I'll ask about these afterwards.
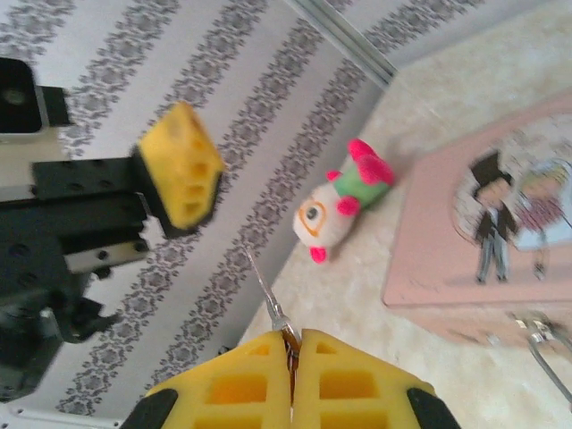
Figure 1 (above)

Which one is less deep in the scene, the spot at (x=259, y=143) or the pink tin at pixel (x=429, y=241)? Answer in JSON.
{"answer": "pink tin at pixel (x=429, y=241)"}

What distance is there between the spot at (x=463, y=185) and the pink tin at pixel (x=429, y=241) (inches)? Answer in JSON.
{"answer_in": 2.3}

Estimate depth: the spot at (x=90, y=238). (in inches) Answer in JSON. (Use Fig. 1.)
{"answer_in": 7.6}

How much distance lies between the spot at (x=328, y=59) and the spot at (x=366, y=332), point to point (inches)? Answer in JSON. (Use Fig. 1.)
{"answer_in": 24.1}

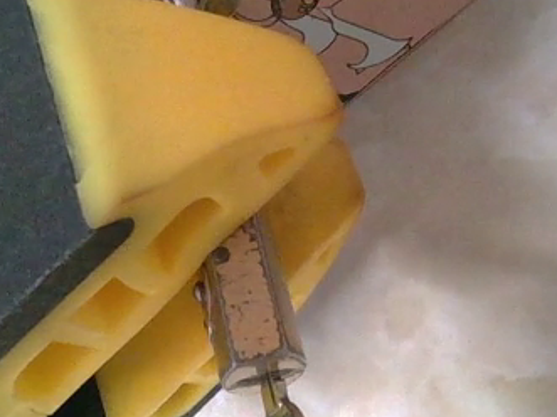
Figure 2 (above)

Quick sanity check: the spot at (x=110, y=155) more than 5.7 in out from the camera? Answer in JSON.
{"answer": false}

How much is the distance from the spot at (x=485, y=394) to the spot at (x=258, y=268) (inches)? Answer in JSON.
{"answer_in": 2.0}

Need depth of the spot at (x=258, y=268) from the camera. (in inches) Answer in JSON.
{"answer_in": 3.6}

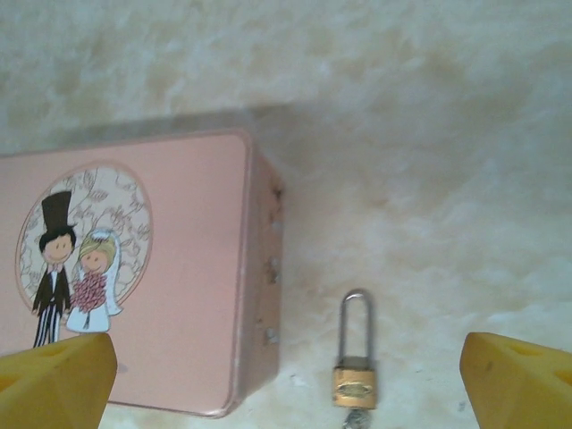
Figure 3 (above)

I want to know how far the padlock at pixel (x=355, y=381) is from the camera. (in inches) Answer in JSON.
{"answer_in": 9.7}

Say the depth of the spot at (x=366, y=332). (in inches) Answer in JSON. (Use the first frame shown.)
{"answer_in": 17.2}

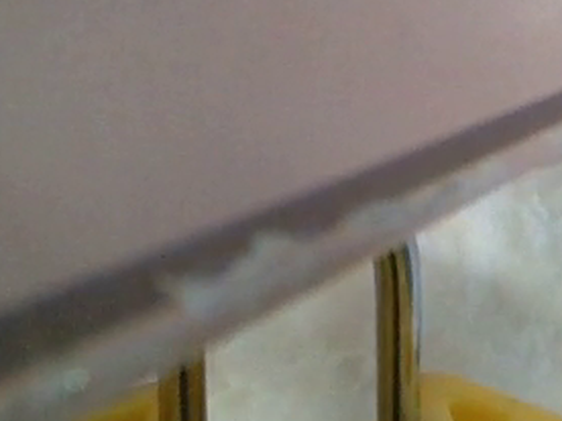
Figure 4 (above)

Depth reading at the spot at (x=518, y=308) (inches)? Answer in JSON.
{"answer_in": 9.4}

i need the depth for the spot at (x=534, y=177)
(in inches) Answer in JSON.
{"answer_in": 9.5}

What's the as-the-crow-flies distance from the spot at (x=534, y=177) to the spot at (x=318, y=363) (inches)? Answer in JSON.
{"answer_in": 4.3}

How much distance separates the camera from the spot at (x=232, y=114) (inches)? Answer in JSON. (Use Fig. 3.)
{"answer_in": 13.5}

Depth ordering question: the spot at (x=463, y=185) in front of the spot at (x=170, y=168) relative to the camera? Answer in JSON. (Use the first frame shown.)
{"answer": false}

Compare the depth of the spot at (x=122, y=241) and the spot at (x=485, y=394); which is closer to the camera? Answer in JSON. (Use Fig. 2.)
{"answer": "spot at (x=122, y=241)"}

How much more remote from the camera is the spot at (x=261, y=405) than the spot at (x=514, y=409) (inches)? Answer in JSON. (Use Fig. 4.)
{"answer_in": 2.9}

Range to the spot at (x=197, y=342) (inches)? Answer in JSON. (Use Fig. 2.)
{"answer_in": 4.5}

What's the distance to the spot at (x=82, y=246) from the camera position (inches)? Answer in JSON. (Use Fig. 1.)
{"answer_in": 7.5}

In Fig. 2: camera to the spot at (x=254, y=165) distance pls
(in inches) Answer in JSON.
{"answer_in": 3.4}

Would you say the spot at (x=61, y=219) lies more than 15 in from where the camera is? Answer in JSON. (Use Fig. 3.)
{"answer": false}

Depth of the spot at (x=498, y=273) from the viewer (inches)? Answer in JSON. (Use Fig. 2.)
{"answer_in": 4.6}

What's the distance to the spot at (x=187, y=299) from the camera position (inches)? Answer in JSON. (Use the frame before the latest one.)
{"answer_in": 8.5}

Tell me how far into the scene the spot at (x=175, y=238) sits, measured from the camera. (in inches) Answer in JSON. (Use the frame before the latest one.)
{"answer_in": 9.0}

